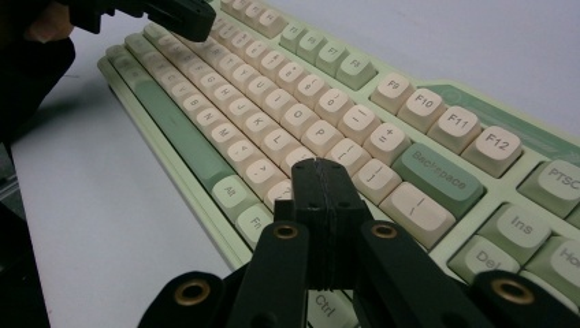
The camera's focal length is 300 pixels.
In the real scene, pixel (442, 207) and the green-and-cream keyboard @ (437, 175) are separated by 14 mm, point to point.
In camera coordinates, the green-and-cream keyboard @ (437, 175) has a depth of 130 mm.
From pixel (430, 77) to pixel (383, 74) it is 54 mm.
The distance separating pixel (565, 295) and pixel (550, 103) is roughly 129 mm.
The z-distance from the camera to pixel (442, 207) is 127 mm.
